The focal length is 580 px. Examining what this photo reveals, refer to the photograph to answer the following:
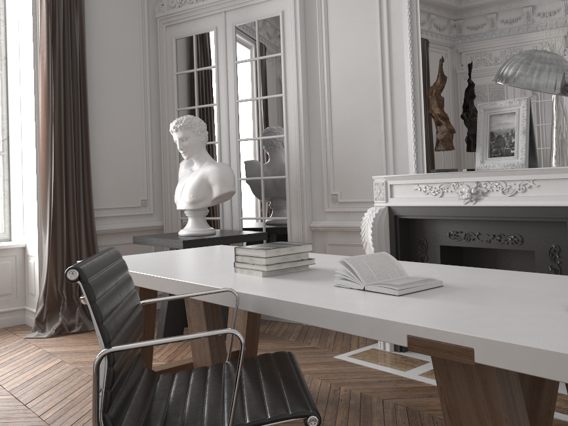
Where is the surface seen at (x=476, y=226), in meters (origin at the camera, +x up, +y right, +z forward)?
(-0.08, 1.14, 3.45)

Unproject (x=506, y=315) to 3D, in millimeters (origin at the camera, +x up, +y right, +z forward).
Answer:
(-254, 553, 1461)

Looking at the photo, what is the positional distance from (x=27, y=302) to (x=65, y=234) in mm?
743

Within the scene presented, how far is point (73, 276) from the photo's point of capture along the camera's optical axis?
1.36 meters

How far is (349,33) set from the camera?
14.3ft

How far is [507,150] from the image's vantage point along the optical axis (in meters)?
3.48

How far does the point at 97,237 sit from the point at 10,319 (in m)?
0.97

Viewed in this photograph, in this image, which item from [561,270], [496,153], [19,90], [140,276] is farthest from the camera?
[19,90]

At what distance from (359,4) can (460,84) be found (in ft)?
3.56

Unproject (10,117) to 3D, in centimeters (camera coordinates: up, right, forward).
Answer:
(86, -246, 518)

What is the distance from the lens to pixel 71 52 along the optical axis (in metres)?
4.84

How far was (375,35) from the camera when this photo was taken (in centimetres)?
423

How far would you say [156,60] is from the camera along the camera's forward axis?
5.45 metres

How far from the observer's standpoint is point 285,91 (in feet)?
15.2

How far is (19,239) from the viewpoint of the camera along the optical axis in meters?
5.10

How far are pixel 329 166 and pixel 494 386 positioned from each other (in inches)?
128

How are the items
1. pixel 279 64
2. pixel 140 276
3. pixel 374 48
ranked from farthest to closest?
pixel 279 64
pixel 374 48
pixel 140 276

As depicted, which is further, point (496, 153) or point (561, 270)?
point (496, 153)

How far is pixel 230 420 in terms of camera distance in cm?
136

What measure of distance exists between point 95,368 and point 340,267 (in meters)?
0.90

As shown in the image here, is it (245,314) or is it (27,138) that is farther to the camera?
(27,138)

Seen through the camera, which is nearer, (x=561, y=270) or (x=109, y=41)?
(x=561, y=270)

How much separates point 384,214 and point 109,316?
2.57m
